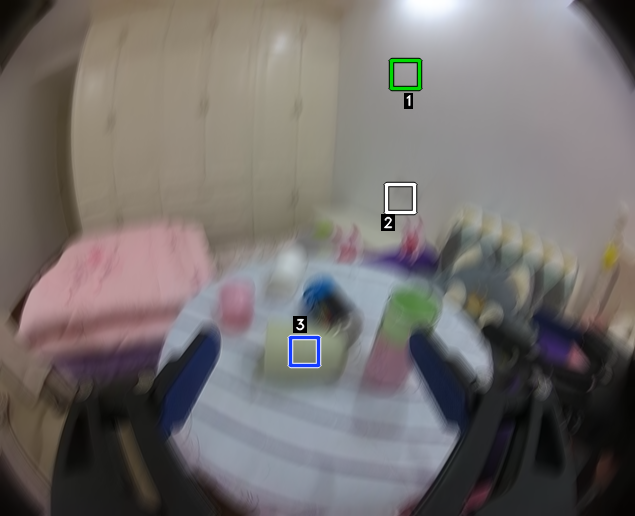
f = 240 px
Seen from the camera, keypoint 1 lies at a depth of 1186 millimeters.
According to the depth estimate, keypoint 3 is 280 millimeters from the camera.
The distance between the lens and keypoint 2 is 1543 millimeters.
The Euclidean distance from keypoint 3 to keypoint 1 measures 1751 millimeters.
